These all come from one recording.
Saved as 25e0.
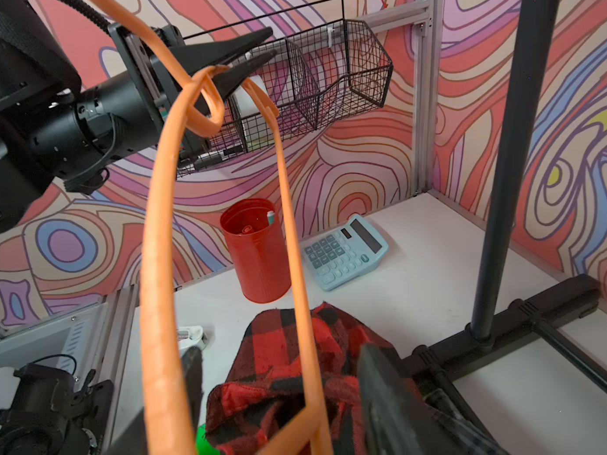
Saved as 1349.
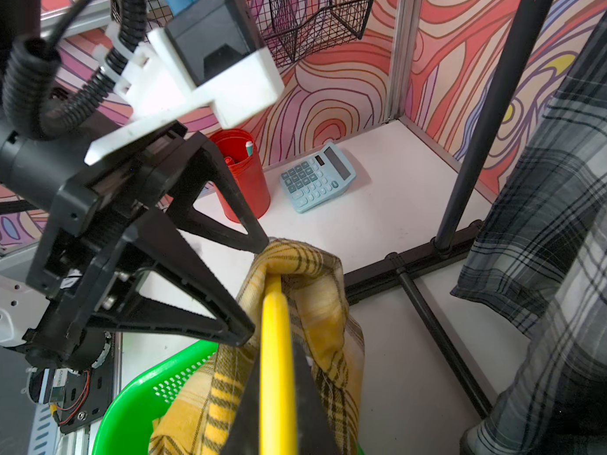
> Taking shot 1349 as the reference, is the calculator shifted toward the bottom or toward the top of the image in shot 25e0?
Toward the bottom.
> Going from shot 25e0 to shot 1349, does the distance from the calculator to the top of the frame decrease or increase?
Decrease.
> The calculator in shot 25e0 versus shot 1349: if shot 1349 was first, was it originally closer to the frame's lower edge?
No.
